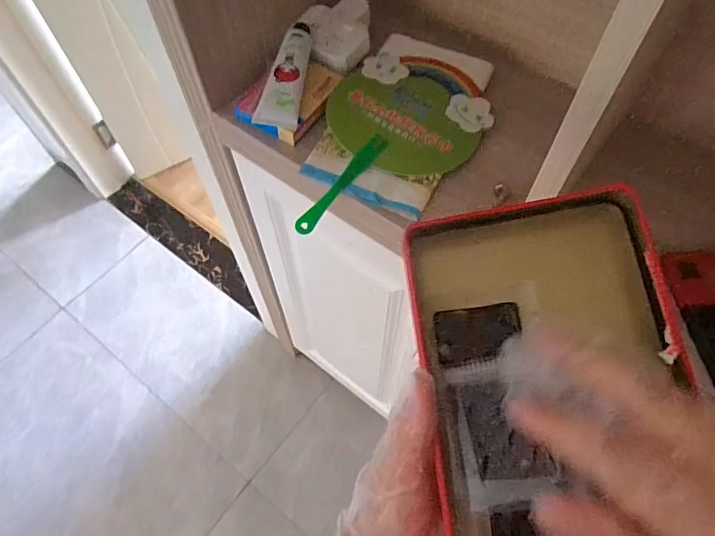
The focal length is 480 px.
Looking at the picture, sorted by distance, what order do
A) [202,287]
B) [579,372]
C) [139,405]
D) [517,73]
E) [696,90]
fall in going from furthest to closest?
[202,287]
[139,405]
[517,73]
[696,90]
[579,372]

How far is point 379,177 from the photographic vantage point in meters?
0.526

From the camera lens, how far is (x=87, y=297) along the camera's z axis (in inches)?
60.32

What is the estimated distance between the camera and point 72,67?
139.1 centimetres

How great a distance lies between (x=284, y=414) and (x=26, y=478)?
2.244 ft

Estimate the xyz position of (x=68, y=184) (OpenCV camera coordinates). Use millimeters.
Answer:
(-1077, -311, 1778)

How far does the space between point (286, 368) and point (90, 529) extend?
606mm

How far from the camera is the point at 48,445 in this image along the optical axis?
50.60 inches

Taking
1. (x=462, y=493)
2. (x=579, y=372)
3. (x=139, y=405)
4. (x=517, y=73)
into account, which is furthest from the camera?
(x=139, y=405)

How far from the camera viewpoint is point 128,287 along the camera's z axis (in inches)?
60.66

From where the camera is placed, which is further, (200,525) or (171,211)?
(171,211)

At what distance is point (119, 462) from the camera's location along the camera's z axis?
4.106 feet

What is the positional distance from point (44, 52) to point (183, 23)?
1.118 meters

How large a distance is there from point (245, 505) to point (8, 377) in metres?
0.807

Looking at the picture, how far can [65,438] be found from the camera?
4.238ft

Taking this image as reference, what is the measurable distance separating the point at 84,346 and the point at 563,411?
1557 millimetres

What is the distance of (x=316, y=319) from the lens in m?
1.050

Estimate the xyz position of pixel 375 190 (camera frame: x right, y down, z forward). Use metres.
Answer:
(0.020, -0.084, 0.520)

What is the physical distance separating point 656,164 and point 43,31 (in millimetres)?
1493

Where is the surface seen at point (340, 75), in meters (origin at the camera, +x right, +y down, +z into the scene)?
(-0.021, -0.242, 0.600)

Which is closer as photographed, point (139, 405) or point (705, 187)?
point (705, 187)

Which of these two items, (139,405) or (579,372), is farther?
(139,405)

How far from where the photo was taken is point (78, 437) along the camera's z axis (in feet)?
4.253
